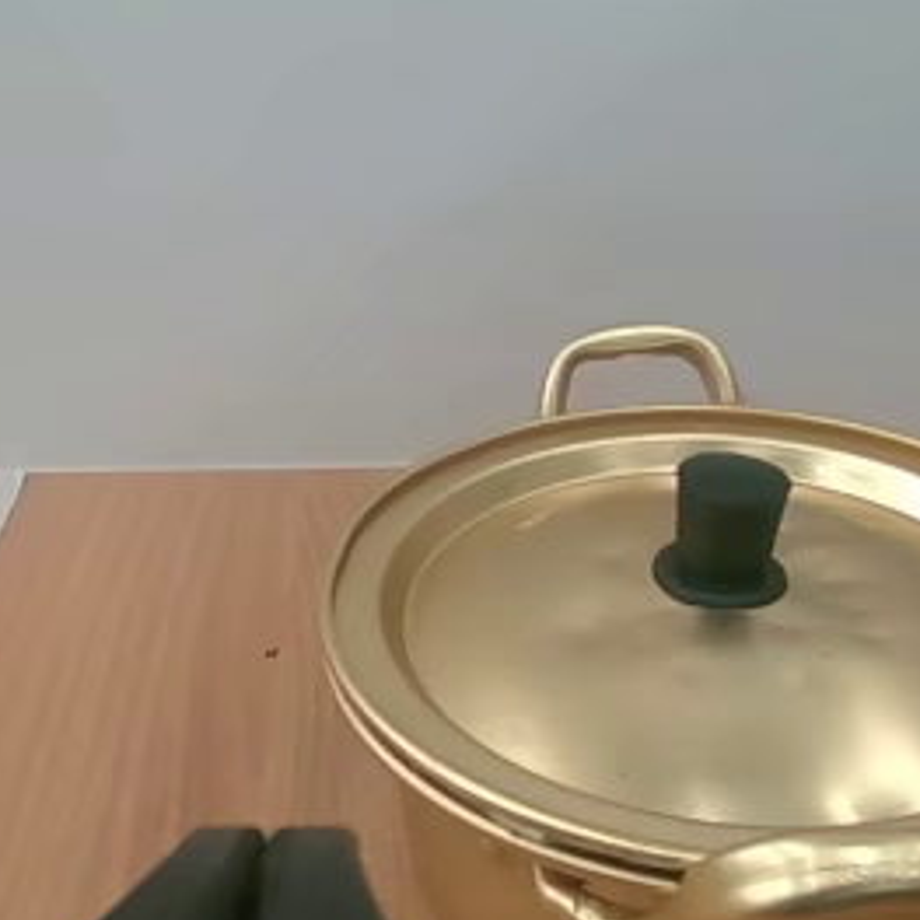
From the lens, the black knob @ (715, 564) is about 10.8 in away.
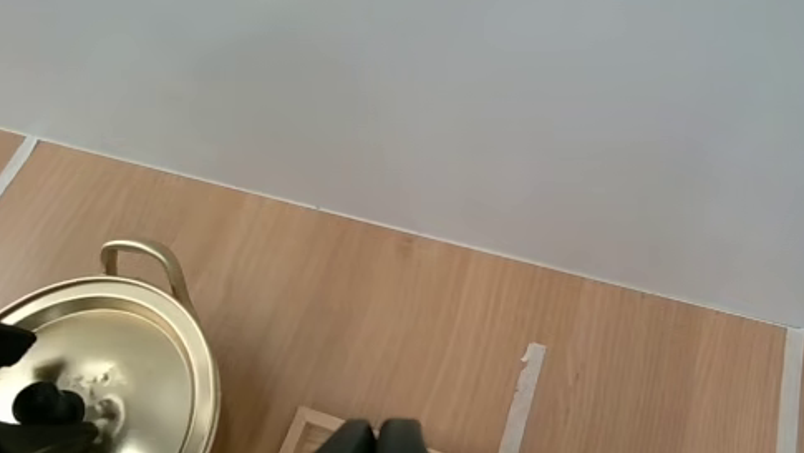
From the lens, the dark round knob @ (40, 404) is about 12.9 in away.
